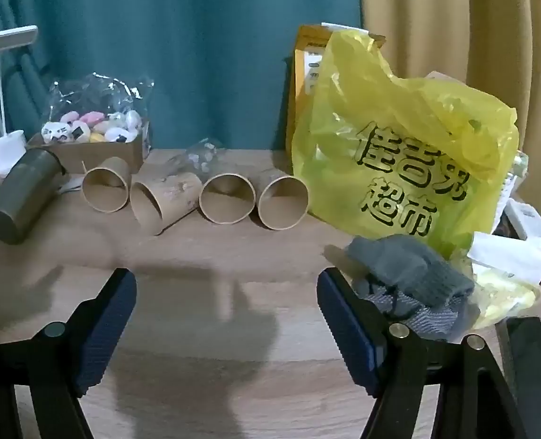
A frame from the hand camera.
Q1. What's the distance to point (295, 243) from the camera position? (Unit: centimetres) Answer in JSON.
A1. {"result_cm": 36.4}

Q2. the depth at point (462, 159)? (Unit: centimetres) Answer in JSON.
A2. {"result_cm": 25.7}

Q3. Depth check: which is nearer the camera, point (1, 270) or point (183, 436)? Answer in JSON.
A3. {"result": "point (183, 436)"}

Q4. Say how far point (462, 159) is from point (172, 193). (Unit: centimetres) Answer in JSON.
A4. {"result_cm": 33.9}

Q5. Is point (172, 193) in excess of 20 cm from the lens? Answer in JSON.
A5. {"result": true}

Q6. Of point (370, 85) and point (88, 349), which sits deeper in the scene? Answer in JSON.
A6. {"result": "point (370, 85)"}

